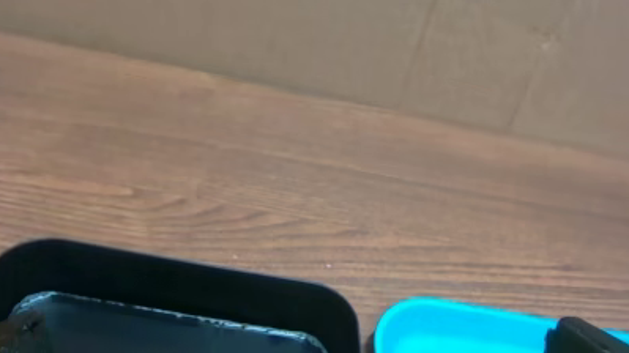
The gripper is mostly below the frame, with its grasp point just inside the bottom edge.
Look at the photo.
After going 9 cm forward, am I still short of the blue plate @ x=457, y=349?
yes
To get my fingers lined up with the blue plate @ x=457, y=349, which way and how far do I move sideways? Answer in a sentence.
The lateral shift required before the jaws line up with the blue plate @ x=457, y=349 is 10.0 cm to the right.
